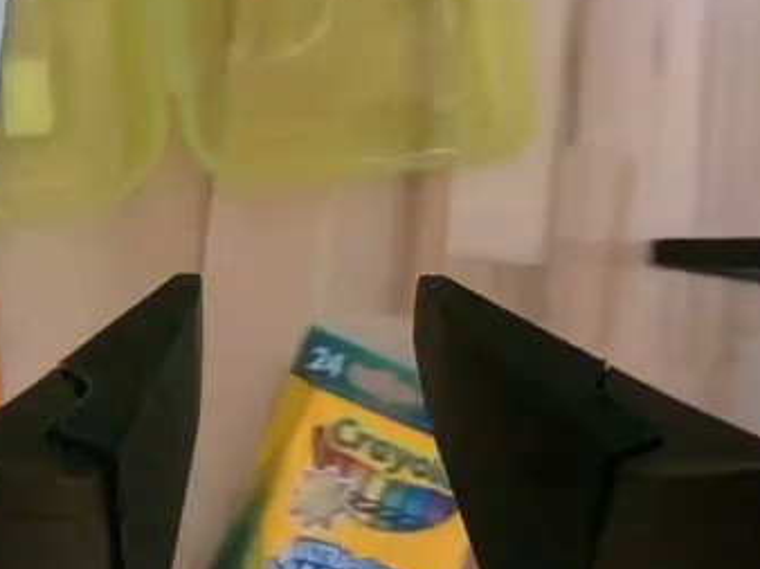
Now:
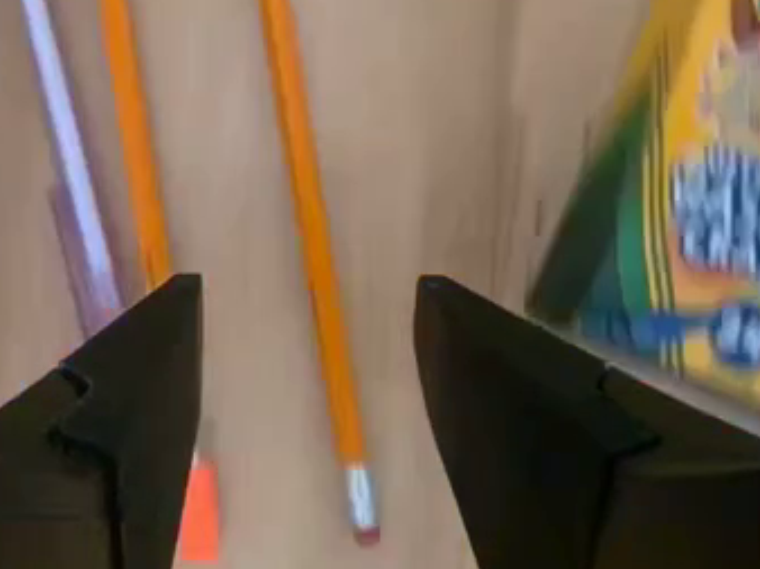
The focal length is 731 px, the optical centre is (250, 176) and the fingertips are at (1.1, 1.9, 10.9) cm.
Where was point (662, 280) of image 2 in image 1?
out of view
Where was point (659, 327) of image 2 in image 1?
out of view
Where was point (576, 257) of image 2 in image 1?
out of view
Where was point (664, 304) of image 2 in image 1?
out of view
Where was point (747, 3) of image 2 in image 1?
[324, 439]
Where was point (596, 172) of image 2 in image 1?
[229, 542]
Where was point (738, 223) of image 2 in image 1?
out of view
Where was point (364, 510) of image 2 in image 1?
out of view
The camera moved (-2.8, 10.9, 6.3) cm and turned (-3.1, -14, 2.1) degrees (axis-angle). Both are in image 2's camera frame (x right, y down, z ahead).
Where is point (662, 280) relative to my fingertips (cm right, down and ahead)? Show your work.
Match in image 1: out of view, so can't triangulate
Depth by eye ≈ 16.0 cm
Right of the camera = (x - centre x) · depth / focal length = (662 - 250) · 16.0 / 731 = 9.0 cm
Down from the camera = (y - centre y) · depth / focal length = (280 - 176) · 16.0 / 731 = 2.3 cm
From the fingertips = (right, down, depth) - fingertips = (9.0, 2.3, 16.0) - (1.1, 1.9, 10.9) = (7.9, 0.4, 5.1) cm
Would closing now pinch that exact spot? no
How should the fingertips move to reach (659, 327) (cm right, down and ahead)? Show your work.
Match in image 1: out of view, so can't triangulate
Depth by eye ≈ 15.9 cm
Right of the camera = (x - centre x) · depth / focal length = (659 - 250) · 15.9 / 731 = 8.9 cm
Down from the camera = (y - centre y) · depth / focal length = (327 - 176) · 15.9 / 731 = 3.3 cm
From the fingertips = (right, down, depth) - fingertips = (8.9, 3.3, 15.9) - (1.1, 1.9, 10.9) = (7.8, 1.4, 5.0) cm
Would closing now pinch that exact spot? no
